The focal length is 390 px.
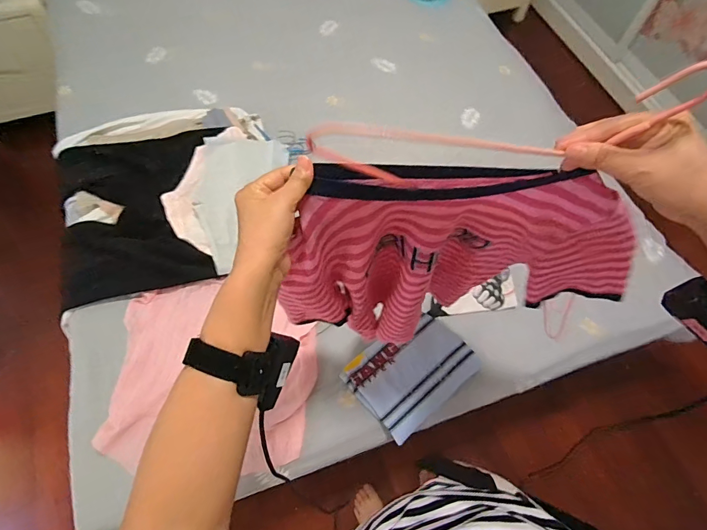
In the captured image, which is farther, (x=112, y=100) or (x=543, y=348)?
(x=112, y=100)

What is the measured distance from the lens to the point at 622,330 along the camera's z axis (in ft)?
2.822

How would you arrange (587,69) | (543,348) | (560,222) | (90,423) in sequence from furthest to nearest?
(587,69)
(543,348)
(90,423)
(560,222)

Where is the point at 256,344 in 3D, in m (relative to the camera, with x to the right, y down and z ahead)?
(-0.081, 0.068, 0.330)

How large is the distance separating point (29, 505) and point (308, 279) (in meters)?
1.359

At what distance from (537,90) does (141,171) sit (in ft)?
4.195

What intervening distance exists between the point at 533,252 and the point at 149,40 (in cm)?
142.6

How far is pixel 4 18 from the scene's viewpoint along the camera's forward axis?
137.1 cm

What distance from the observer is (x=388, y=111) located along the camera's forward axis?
1.318 metres

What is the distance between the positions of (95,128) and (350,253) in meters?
1.127

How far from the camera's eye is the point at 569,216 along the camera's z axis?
1.335 ft

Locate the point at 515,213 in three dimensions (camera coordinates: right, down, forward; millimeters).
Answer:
(169, -53, 411)

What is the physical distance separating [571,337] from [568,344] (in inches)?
0.65

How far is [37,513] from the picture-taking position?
117.5cm

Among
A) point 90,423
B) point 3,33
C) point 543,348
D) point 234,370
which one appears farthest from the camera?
point 3,33

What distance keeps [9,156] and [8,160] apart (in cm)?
1.6

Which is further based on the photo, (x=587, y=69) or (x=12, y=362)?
(x=587, y=69)

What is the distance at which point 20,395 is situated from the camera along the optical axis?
4.195ft

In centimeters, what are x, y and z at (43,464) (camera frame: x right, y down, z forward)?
(-97.7, 63.4, 123.1)

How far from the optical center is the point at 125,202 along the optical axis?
1.018m

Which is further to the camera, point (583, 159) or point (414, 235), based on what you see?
point (414, 235)

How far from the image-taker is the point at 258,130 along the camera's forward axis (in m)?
1.165

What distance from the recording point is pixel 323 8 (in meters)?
1.528
